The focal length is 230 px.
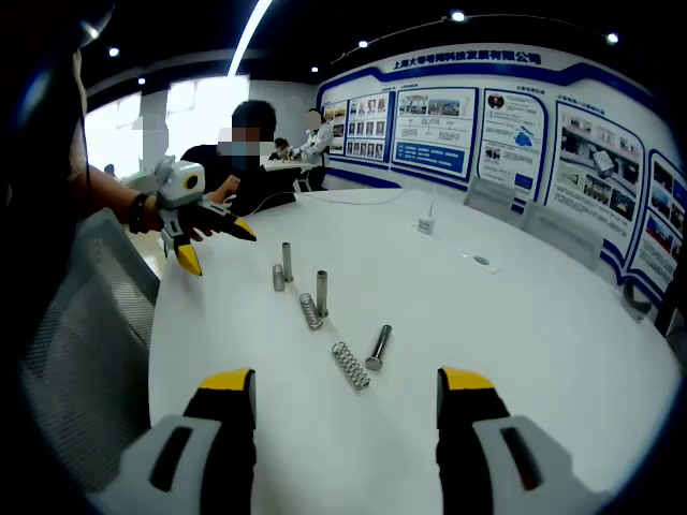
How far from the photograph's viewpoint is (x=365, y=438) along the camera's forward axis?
0.461 ft

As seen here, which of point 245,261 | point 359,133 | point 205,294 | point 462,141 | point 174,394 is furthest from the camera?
point 359,133

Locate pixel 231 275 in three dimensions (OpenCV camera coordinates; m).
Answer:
(-0.183, 0.016, 0.325)

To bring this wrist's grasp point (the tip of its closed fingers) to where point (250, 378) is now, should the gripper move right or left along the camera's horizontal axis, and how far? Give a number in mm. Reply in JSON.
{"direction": "left", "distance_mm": 47}

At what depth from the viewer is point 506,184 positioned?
61.79 inches

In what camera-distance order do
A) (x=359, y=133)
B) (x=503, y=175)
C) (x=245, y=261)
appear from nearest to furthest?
(x=245, y=261) < (x=503, y=175) < (x=359, y=133)

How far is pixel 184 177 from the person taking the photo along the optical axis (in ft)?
0.781

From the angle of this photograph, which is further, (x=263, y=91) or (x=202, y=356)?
(x=263, y=91)

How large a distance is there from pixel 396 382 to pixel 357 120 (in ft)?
11.873

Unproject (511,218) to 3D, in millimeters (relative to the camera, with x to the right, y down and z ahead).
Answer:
(1482, -419, 1617)

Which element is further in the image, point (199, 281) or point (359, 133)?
point (359, 133)

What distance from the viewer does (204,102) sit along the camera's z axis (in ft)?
8.371

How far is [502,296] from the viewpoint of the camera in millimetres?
323

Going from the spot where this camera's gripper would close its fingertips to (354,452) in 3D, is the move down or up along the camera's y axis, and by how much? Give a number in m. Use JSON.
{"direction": "down", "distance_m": 0.081}

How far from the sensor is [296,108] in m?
3.611

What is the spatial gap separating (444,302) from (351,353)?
0.167 meters

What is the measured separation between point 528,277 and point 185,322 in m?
0.638

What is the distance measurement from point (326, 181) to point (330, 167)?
28.5 centimetres

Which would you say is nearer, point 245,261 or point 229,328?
point 229,328

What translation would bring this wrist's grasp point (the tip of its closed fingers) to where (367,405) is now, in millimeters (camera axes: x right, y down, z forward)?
(14, 59, 43)

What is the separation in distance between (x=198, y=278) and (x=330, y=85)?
4476mm

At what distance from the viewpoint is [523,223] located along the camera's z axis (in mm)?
770

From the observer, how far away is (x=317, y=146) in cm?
227.5

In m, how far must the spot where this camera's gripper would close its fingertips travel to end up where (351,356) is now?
0.093

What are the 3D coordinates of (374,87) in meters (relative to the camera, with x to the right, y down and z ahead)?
(0.385, -2.514, 2.468)

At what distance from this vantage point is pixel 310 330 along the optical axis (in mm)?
243

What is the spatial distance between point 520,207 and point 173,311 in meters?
2.246
